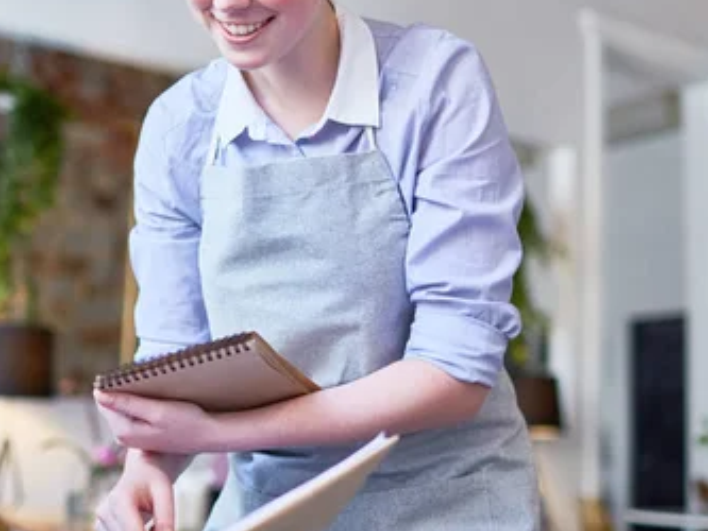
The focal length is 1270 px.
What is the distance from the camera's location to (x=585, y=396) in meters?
6.46

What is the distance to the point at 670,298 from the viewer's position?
9658mm

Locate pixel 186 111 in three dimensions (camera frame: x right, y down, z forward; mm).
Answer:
(-179, -165, 1345)

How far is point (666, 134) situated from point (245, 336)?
8.96 m

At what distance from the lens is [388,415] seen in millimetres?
1135

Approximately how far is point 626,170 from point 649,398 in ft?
5.79

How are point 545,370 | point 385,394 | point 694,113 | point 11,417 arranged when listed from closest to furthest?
point 385,394, point 11,417, point 545,370, point 694,113

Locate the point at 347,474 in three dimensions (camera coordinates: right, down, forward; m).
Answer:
(0.00, 0.14, 0.85)

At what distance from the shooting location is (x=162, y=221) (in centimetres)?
135

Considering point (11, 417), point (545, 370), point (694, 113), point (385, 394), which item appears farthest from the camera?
point (694, 113)

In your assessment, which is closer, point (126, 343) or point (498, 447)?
point (498, 447)

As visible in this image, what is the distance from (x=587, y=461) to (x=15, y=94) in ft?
11.2

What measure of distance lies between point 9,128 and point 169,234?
3.65m

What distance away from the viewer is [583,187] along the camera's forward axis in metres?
6.62

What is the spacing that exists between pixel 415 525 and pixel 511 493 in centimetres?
10

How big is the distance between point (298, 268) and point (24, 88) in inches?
149

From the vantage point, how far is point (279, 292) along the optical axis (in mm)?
1243

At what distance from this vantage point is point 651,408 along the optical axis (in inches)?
384

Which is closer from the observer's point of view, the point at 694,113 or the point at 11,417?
the point at 11,417

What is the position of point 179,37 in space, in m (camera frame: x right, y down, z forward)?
(-0.73, -0.96, 5.28)

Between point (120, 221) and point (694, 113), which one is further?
point (694, 113)

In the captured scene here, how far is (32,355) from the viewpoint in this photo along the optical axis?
4.49 metres

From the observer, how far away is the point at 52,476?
4.78m
